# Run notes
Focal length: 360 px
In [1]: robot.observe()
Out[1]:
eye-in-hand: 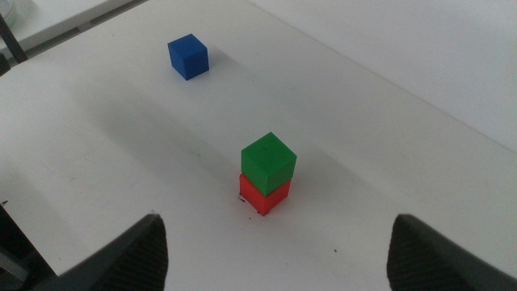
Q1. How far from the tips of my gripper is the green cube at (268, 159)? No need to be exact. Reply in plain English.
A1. Right now, the green cube at (268, 159) is 13 inches from the gripper tips.

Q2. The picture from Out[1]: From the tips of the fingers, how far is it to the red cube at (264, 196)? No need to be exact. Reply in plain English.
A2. Measured at the fingertips, my distance to the red cube at (264, 196) is 14 inches.

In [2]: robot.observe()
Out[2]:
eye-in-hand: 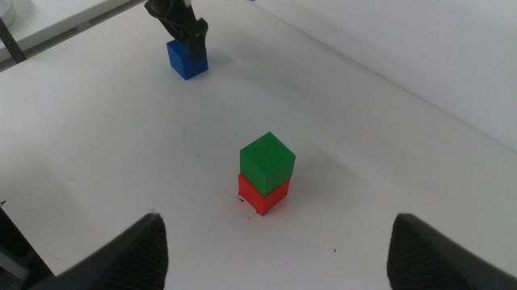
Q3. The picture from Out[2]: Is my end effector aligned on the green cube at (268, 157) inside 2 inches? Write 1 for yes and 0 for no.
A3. 0

